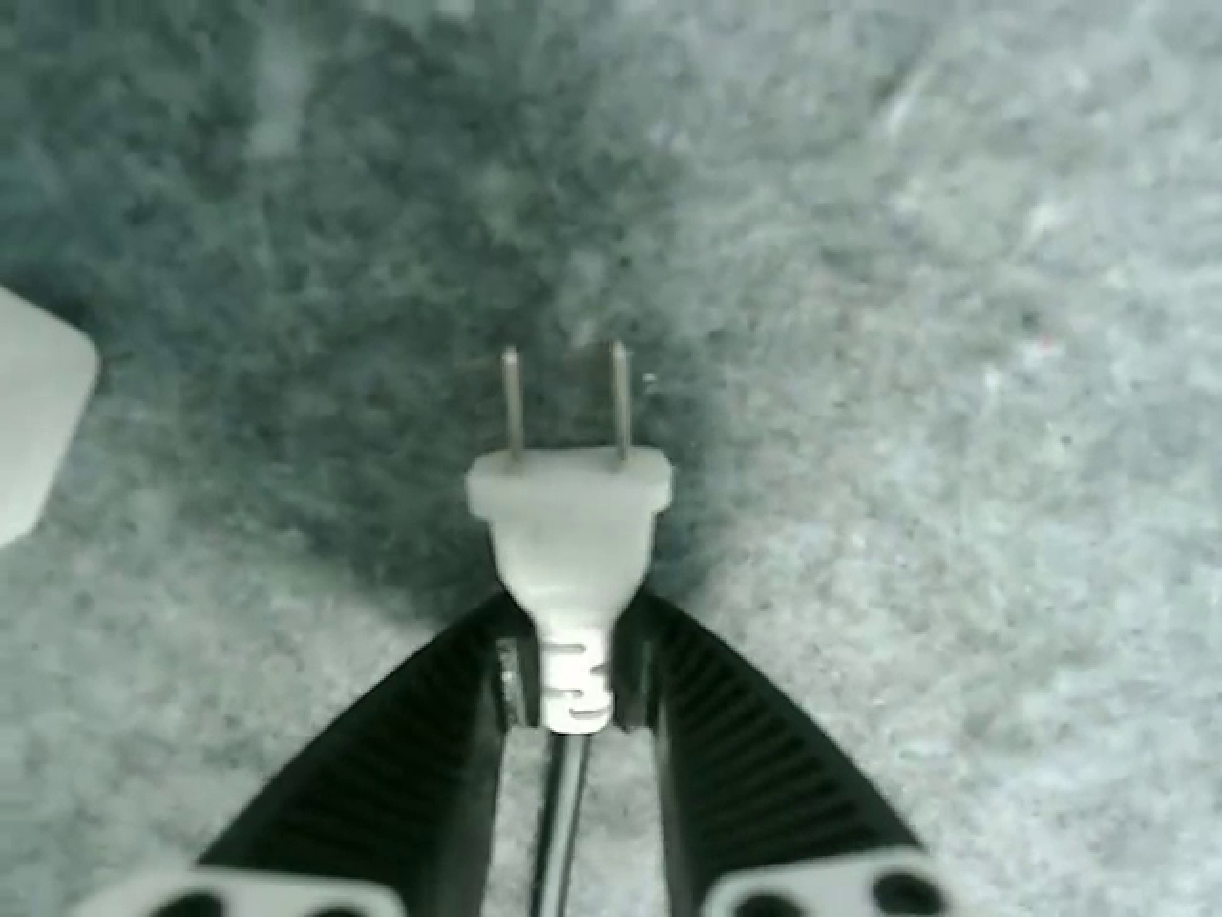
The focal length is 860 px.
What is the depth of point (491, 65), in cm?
9.4
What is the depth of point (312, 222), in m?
0.099
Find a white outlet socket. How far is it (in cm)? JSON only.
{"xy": [29, 430], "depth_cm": 9.8}
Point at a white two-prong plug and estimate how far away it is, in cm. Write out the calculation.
Pixel: (569, 516)
Edge pixels: (467, 504), (650, 555)
Size in the image = sqrt((650 - 467)^2 + (555 - 504)^2) = 190 px
Real size ≈ 2.3 cm
Distance from the camera = focal length * real size / size in the image = 860 * 2.3 / 190 = 10.4 cm
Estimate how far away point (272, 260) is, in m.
0.100
